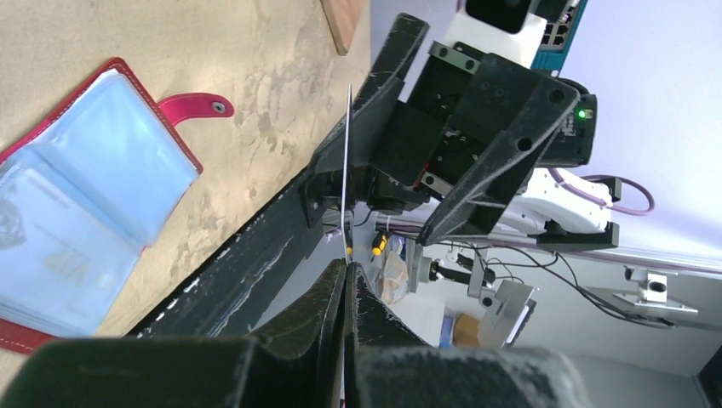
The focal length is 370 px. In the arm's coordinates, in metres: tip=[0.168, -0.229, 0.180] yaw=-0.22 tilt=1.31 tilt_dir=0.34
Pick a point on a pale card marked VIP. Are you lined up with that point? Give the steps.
Pale card marked VIP: at (72, 272)
Going straight down, the gripper lands at: (56, 223)
Error right in the image ≈ 0.001 m
Error up in the image ≈ -0.029 m
Image right, in the arm's axes = (cos(yaw), sin(yaw)) = (cos(-0.22), sin(-0.22)) = (0.976, -0.218)
Image up, in the arm's axes = (-sin(yaw), cos(yaw)) = (0.218, 0.976)
Move = error right × image right + error up × image up = 0.001 × (0.976, -0.218) + (-0.029) × (0.218, 0.976) = (-0.005, -0.029) m
Target = tip + move = (0.168, -0.229) + (-0.005, -0.029) = (0.163, -0.258) m
Length of the move = √((-0.005)² + (-0.029)²) = 0.029 m
Lined up (within 0.02 m)? 0.029 ≥ 0.02, so no
